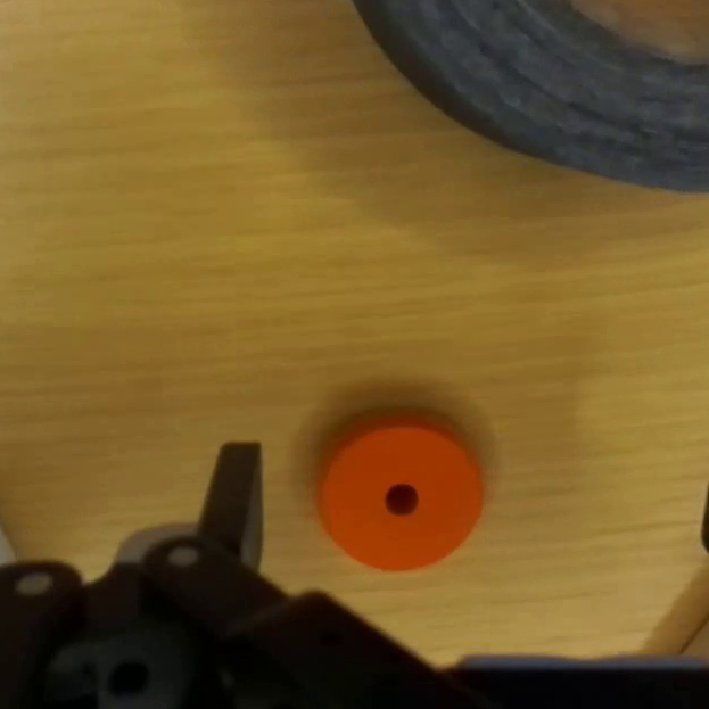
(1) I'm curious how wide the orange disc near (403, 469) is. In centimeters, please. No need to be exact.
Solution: approx. 4 cm
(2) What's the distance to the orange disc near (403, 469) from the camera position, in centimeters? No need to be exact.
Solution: approx. 18 cm
